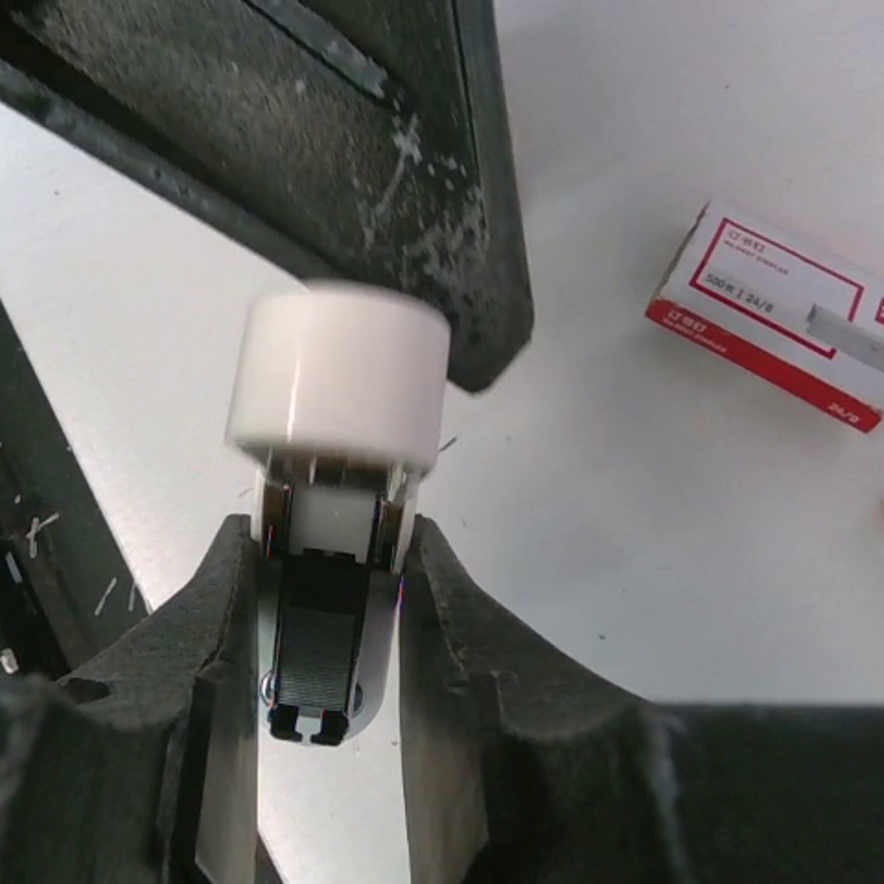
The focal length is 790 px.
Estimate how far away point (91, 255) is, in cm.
25.2
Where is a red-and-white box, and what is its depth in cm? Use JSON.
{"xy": [778, 304], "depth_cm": 21.3}
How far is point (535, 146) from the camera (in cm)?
24.8
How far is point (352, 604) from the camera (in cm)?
12.0
